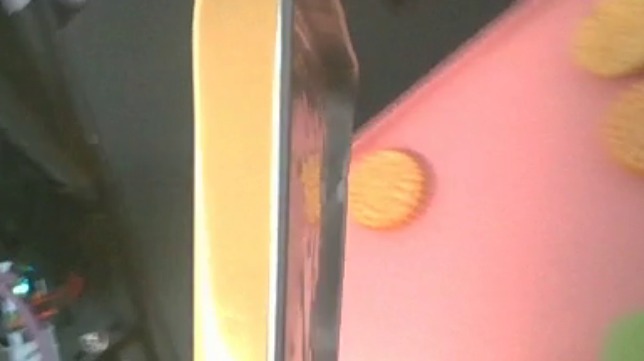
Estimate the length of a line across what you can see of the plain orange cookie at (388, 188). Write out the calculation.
Actual size ≈ 4.6 cm
Edge pixels: (388, 149), (388, 229)
Size in pixels = 229 − 149 = 80 px
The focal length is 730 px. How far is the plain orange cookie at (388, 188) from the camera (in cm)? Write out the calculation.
Depth = focal length × actual size / size in pixels = 730 × 4.6 / 80 = 42.0 cm
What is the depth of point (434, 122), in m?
0.41
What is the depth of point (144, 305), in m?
0.48
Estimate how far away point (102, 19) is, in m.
0.66
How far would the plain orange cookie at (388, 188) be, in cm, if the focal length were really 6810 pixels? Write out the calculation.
Depth = focal length × actual size / size in pixels = 6810 × 4.6 / 80 = 391.6 cm
